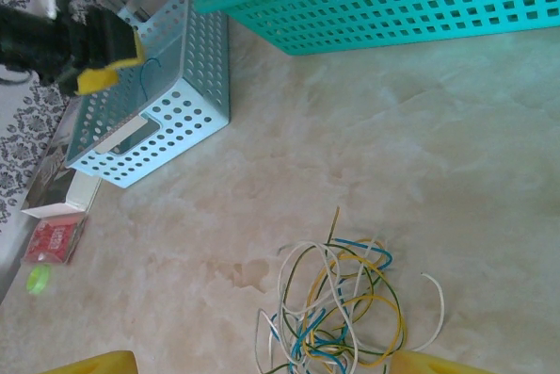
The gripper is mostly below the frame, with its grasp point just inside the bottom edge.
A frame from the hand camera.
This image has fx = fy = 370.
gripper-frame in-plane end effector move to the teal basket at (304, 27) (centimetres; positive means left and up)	[-3.9, 9.2]
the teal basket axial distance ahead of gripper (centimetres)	30.7
